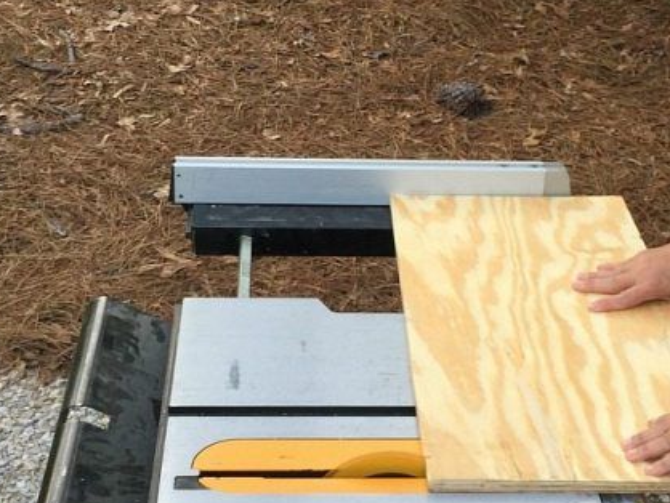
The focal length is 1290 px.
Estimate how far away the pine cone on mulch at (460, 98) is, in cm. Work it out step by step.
Opposite edges: (436, 92), (493, 106)
True size ≈ 21.0 cm
Apparent size = √((493 − 436)² + (106 − 92)²) = 59 px
Depth = focal length × true size ÷ apparent size = 1290 × 21.0 ÷ 59 = 459.2 cm
